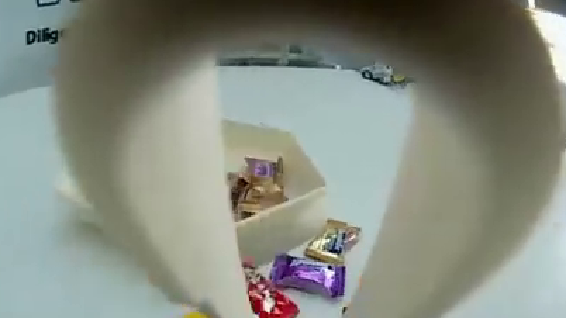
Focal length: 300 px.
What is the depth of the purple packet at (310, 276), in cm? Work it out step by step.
True size ≈ 4.3 cm
Edges: (272, 268), (344, 283)
Size in pixels = √((344 - 272)² + (283 - 268)²) = 74 px
Depth = focal length · true size / size in pixels = 300 · 4.3 / 74 = 17.4 cm
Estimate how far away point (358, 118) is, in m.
0.525
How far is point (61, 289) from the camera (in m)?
0.130
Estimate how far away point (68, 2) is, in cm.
142.7
